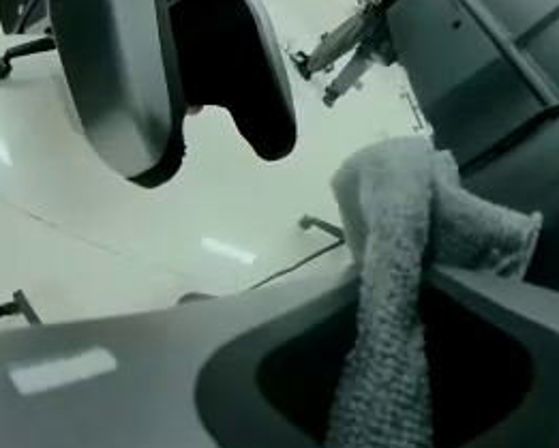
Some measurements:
Which one is closer to the lens, the point at (144, 288) or the point at (275, 61), in this image? -> the point at (275, 61)
Compute the depth of the point at (435, 58) in camera coordinates. Answer in centimetres. -> 27.9 cm
Is the point at (474, 142) or the point at (234, 219) the nearer one? -> the point at (474, 142)
The point at (159, 91) — depth, in centimetres? -> 8.9 cm
Distance of the point at (452, 138) from the lens, in centimetres? -> 25.8 cm
